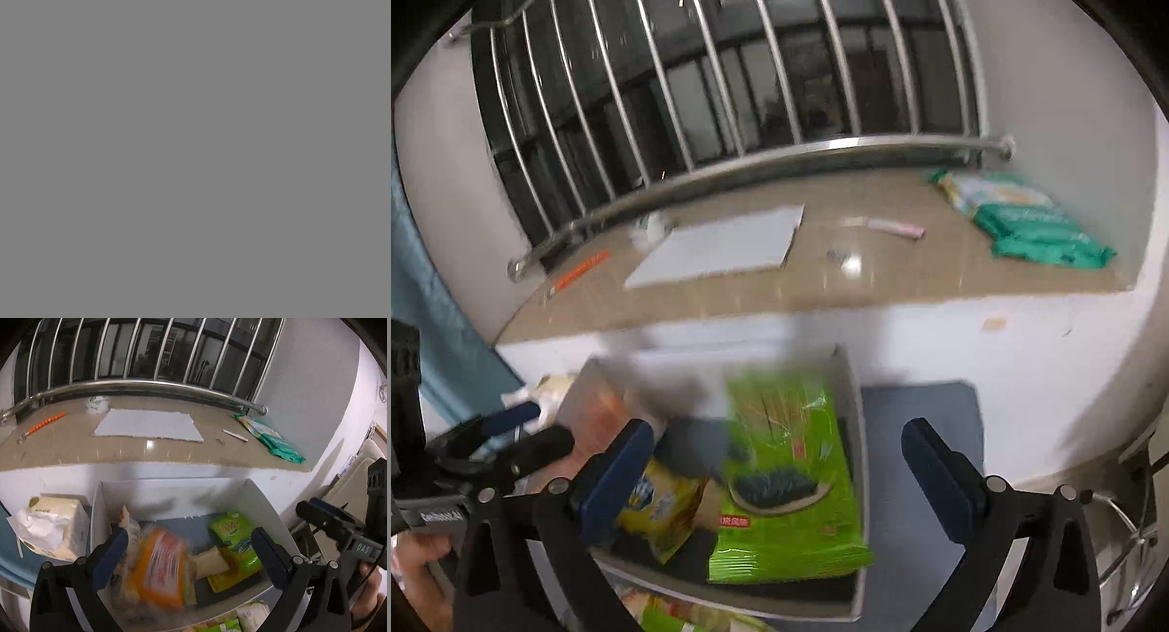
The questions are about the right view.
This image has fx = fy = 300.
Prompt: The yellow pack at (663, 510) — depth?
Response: Around 22.4cm.

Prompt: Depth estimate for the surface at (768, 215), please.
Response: I'd estimate 48.1cm.

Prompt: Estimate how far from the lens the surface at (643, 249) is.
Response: That's 53.4cm.

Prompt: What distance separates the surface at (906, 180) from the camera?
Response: I'd say 52.8cm.

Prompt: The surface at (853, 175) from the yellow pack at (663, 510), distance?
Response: roughly 71.4cm

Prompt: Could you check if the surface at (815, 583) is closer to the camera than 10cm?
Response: No

